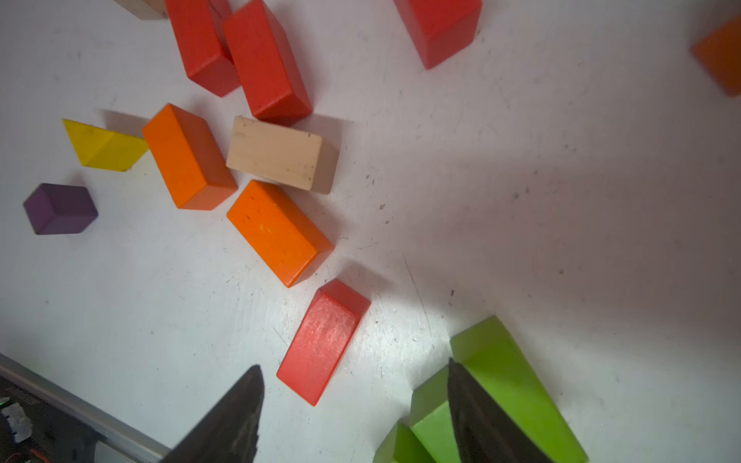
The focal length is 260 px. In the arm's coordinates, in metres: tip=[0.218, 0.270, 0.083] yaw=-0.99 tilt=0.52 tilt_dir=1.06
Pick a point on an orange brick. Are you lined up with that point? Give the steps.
Orange brick: pixel (199, 180)
Where the gripper would land: (390, 315)
Offset right in the picture ≈ -0.118 m
Offset up in the picture ≈ 0.079 m
Picture right, in the arm's axes = (cos(yaw), sin(yaw)) = (cos(-0.99), sin(-0.99)) = (0.549, -0.836)
Picture up, in the arm's axes = (-sin(yaw), cos(yaw)) = (0.836, 0.549)
Move = offset right × picture right + offset up × picture up = -0.118 × (0.549, -0.836) + 0.079 × (0.836, 0.549) = (0.001, 0.142) m
New position = tip + move = (0.218, 0.270) + (0.001, 0.142) = (0.219, 0.412) m
Length of the move = √(0.001² + 0.142²) = 0.142 m
Lined up (within 0.02 m)? 0.142 ≥ 0.02, so no
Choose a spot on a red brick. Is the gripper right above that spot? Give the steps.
Red brick: pixel (338, 307)
Where the gripper would land: (390, 315)
Offset right in the picture ≈ -0.026 m
Offset up in the picture ≈ 0.010 m
Picture right, in the arm's axes = (cos(yaw), sin(yaw)) = (cos(-0.99), sin(-0.99)) = (0.549, -0.836)
Picture up, in the arm's axes = (-sin(yaw), cos(yaw)) = (0.836, 0.549)
Move = offset right × picture right + offset up × picture up = -0.026 × (0.549, -0.836) + 0.010 × (0.836, 0.549) = (-0.006, 0.027) m
New position = tip + move = (0.218, 0.270) + (-0.006, 0.027) = (0.212, 0.297) m
Length of the move = √((-0.006)² + 0.027²) = 0.028 m
Lined up (within 0.02 m)? 0.028 ≥ 0.02, so no
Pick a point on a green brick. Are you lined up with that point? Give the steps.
Green brick: pixel (400, 449)
Where the gripper would land: (390, 315)
Offset right in the picture ≈ 0.009 m
Offset up in the picture ≈ -0.066 m
Picture right, in the arm's axes = (cos(yaw), sin(yaw)) = (cos(-0.99), sin(-0.99)) = (0.549, -0.836)
Picture up, in the arm's axes = (-sin(yaw), cos(yaw)) = (0.836, 0.549)
Move = offset right × picture right + offset up × picture up = 0.009 × (0.549, -0.836) + (-0.066) × (0.836, 0.549) = (-0.050, -0.044) m
New position = tip + move = (0.218, 0.270) + (-0.050, -0.044) = (0.168, 0.226) m
Length of the move = √((-0.050)² + (-0.044)²) = 0.067 m
Lined up (within 0.02 m)? 0.067 ≥ 0.02, so no
